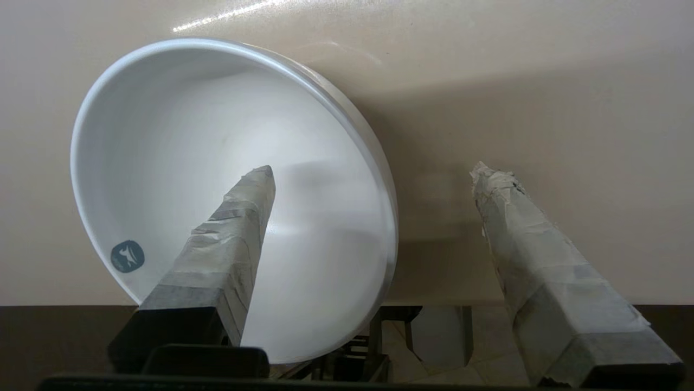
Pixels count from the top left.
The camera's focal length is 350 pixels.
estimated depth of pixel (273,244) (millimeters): 154
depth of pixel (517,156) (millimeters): 137
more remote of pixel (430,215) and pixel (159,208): pixel (430,215)
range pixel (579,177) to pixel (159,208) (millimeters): 164
